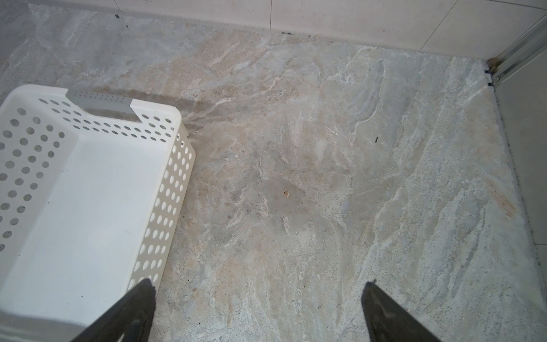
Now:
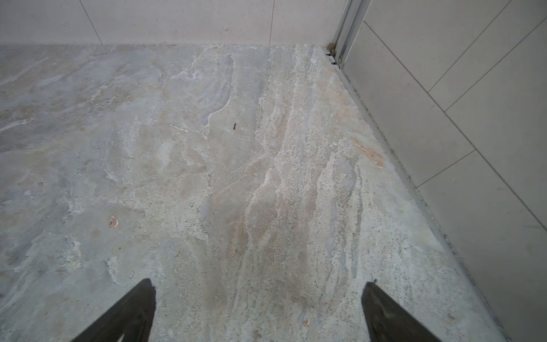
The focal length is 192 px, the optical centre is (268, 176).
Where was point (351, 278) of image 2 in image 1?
[450, 296]
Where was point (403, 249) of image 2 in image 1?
[505, 295]
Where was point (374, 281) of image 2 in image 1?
[469, 307]
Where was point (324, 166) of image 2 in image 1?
[450, 199]
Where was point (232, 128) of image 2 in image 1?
[374, 141]
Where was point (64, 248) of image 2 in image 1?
[259, 201]
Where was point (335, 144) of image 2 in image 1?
[467, 182]
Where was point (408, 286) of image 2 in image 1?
[499, 323]
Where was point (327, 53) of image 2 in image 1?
[486, 69]
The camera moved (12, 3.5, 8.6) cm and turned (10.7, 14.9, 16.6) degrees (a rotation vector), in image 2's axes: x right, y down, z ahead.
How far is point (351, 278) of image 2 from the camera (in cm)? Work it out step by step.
Same point in image 1: (450, 296)
Lens distortion: small, but non-square pixels can throw off triangulation
Depth ≈ 18.6 cm
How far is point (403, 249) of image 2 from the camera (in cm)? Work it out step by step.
Same point in image 1: (505, 295)
Lens distortion: small, but non-square pixels can throw off triangulation
Depth ≈ 20.6 cm
